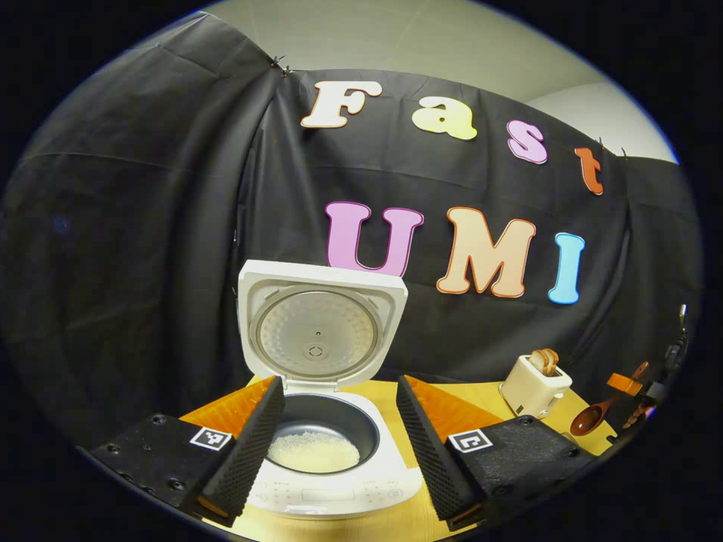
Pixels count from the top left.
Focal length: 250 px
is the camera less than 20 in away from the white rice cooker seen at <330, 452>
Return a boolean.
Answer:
true
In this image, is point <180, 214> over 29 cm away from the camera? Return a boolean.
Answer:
true
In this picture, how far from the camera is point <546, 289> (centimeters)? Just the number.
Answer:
66.0
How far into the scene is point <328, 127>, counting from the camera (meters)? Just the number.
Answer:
0.669
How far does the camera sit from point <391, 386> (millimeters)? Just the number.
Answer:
627
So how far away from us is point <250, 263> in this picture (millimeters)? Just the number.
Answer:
284
